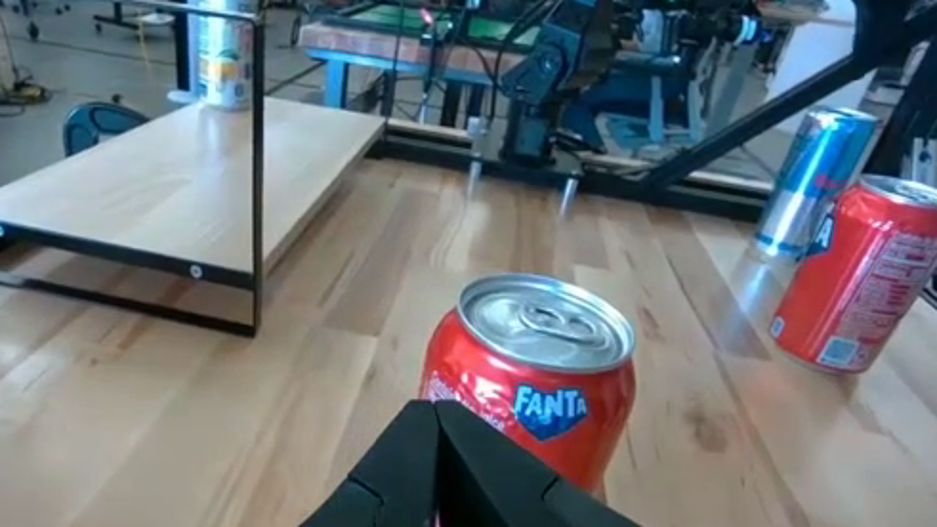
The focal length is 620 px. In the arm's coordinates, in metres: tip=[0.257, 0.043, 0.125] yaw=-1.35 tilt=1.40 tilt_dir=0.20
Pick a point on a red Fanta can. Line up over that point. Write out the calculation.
Red Fanta can: at (531, 348)
Spot straight below the gripper: below the picture
Error right in the picture ≈ 0.035 m
Error up in the picture ≈ 0.063 m
Picture right, in the arm's axes = (cos(yaw), sin(yaw)) = (cos(-1.35), sin(-1.35)) = (0.219, -0.976)
Picture up, in the arm's axes = (-sin(yaw), cos(yaw)) = (0.976, 0.219)
Move = error right × picture right + error up × picture up = 0.035 × (0.219, -0.976) + 0.063 × (0.976, 0.219) = (0.069, -0.020) m
Target = tip + move = (0.257, 0.043) + (0.069, -0.020) = (0.326, 0.023) m
Distance to move = √(0.069² + (-0.020)²) = 0.072 m
Lined up before moving (within 0.02 m)? 0.072 ≥ 0.02, so no
